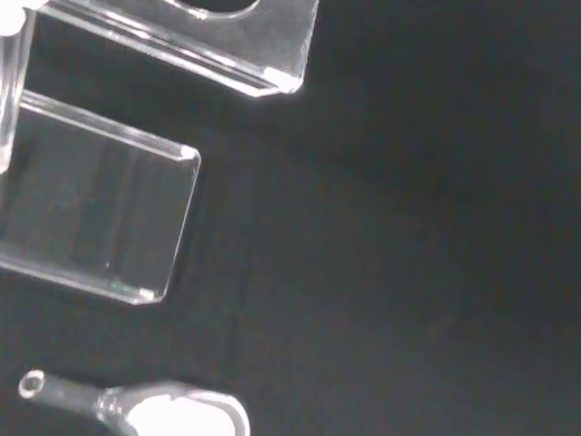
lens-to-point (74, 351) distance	0.390 m
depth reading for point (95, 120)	0.447 m
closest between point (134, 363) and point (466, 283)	Point (134, 363)
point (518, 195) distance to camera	0.552 m
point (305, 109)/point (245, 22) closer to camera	Point (245, 22)
